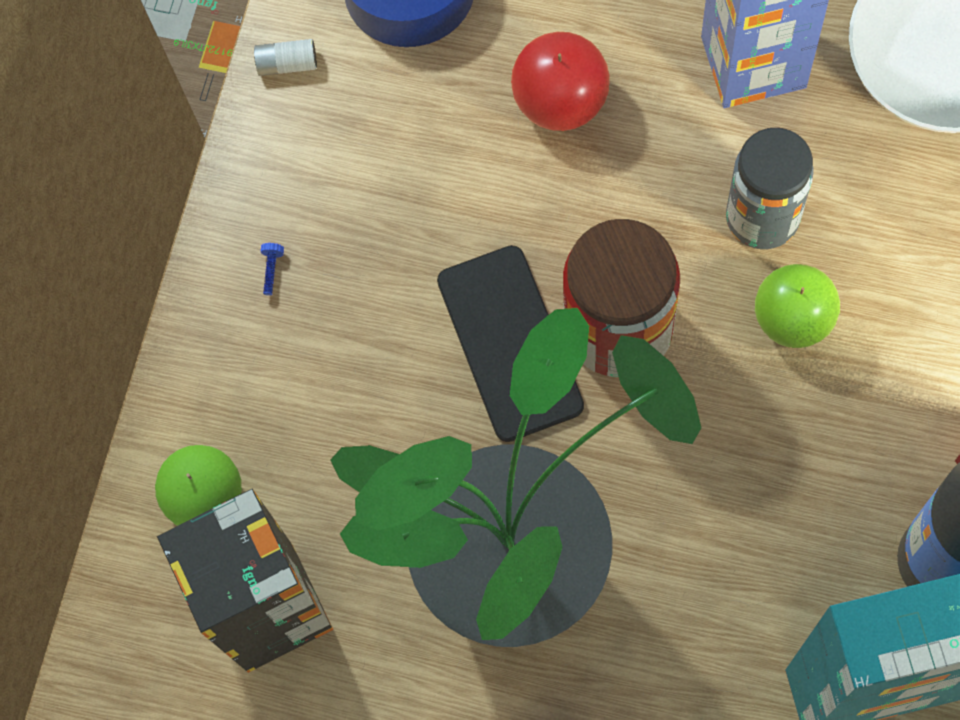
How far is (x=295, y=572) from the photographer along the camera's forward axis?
132.2cm

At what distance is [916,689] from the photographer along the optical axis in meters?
1.256

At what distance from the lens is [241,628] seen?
1321mm

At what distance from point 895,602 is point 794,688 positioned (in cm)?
25.9

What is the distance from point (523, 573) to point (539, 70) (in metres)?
0.483

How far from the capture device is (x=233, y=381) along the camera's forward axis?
1531 mm

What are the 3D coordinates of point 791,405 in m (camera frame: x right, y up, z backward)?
(0.248, -0.036, -1.500)

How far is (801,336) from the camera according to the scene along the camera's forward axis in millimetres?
1470

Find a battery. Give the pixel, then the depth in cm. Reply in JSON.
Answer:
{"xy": [285, 57], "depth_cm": 159.0}

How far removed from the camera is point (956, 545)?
1.279 m

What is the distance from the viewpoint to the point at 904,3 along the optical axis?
1588mm

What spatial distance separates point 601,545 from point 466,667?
0.595 feet

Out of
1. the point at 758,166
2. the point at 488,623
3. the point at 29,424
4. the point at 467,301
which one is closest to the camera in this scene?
the point at 488,623

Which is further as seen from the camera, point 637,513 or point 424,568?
point 637,513

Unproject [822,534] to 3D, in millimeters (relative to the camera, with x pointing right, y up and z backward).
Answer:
(267, -136, -1467)

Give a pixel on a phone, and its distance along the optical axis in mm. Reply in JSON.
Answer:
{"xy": [496, 332], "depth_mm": 1523}

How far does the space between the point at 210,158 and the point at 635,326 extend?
42.0 cm

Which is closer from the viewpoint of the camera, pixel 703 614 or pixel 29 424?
pixel 703 614

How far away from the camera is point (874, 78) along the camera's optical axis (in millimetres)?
1564
